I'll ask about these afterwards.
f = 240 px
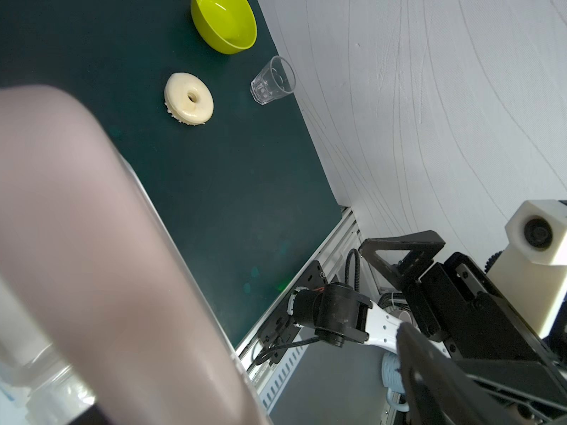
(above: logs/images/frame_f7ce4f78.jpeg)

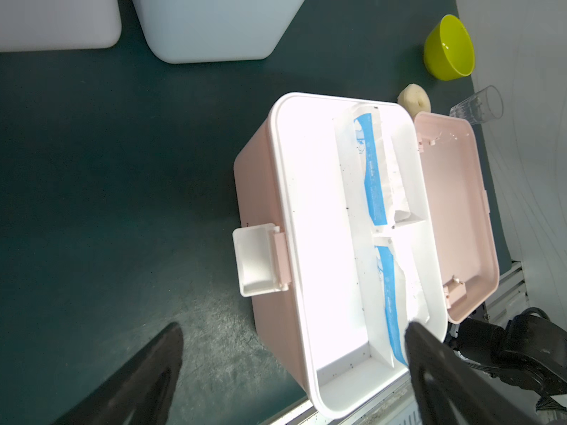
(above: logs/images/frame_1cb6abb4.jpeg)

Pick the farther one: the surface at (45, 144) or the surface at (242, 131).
Comparing the surface at (242, 131) and the surface at (45, 144), the more distant object is the surface at (242, 131).
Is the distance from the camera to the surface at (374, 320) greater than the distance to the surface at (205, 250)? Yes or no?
No.
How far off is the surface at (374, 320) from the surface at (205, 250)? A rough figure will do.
distance from the surface at (205, 250) to the surface at (374, 320) is roughly 7 in
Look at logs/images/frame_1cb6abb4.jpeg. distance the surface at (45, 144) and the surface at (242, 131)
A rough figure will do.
A straight line from the surface at (45, 144) to the surface at (242, 131) would be 7 in long.
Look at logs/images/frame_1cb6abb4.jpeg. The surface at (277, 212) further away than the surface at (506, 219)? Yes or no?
No.
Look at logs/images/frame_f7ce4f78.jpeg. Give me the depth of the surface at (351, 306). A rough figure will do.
The surface at (351, 306) is at a depth of 14 in.
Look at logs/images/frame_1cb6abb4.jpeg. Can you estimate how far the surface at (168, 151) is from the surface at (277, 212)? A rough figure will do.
Taking depth into account, the surface at (277, 212) and the surface at (168, 151) are 6 in apart.
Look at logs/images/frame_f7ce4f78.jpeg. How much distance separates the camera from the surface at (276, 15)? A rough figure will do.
The surface at (276, 15) lies at roughly 21 in from the camera.
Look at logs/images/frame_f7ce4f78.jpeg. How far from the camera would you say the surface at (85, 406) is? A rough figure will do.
By my estimate, the surface at (85, 406) is 7 in from the camera.
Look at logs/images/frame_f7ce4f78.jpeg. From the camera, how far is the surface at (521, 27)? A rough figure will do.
The surface at (521, 27) is at a depth of 13 in.
